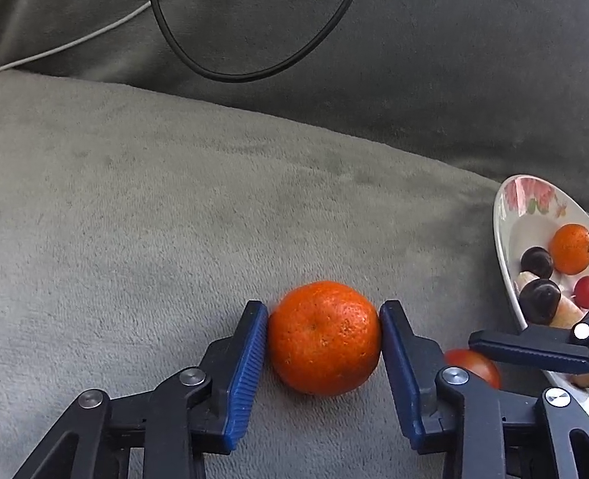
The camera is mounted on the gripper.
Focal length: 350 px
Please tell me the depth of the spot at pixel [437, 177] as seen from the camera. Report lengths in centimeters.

~21.4 cm

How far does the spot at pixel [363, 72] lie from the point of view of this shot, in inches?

~7.7 in

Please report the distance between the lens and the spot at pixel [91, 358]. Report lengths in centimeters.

~10.3 cm

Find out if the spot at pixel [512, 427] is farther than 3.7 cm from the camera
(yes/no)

Yes

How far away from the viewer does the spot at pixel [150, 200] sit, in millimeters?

~143 mm

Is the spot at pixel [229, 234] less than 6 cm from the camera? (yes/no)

No

